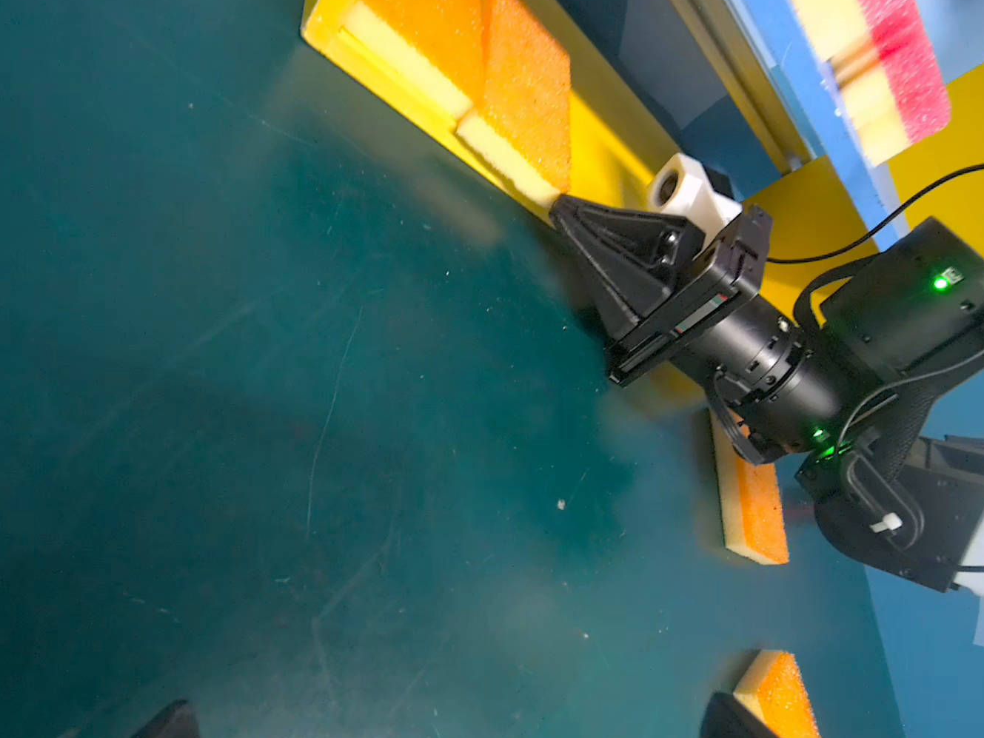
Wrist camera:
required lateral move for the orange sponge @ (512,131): right
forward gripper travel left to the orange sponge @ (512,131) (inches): 9
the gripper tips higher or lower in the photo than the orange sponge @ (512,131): lower
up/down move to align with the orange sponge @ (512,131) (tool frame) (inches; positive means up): 4
